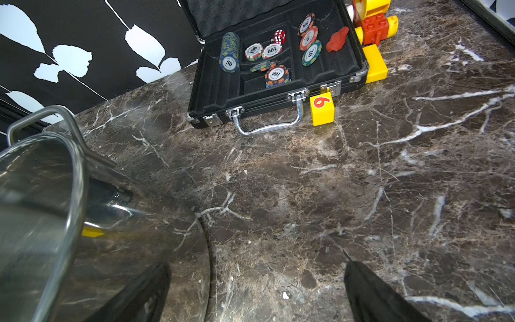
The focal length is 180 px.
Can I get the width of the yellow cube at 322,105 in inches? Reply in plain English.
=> Probably around 1.1 inches.
